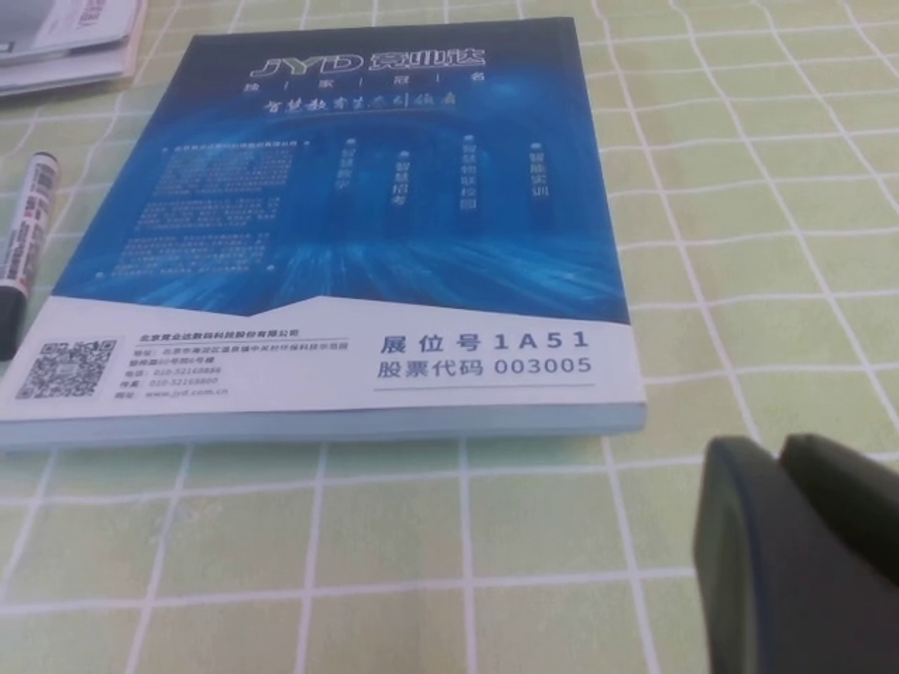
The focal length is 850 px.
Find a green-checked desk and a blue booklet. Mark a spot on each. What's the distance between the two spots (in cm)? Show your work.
Green-checked desk: pixel (464, 563), depth ≈ 25.5 cm
Blue booklet: pixel (351, 211), depth ≈ 34.2 cm
Difference in the image plane ≈ 12.7 cm
Depth difference = 34.2 − 25.5 = 8.7 cm
Straight-line distance = √(difference in the image plane² + depth difference²) = √(12.7² + 8.7²) = 15.4 cm
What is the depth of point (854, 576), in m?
0.077
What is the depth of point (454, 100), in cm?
40.0
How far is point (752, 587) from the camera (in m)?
0.077
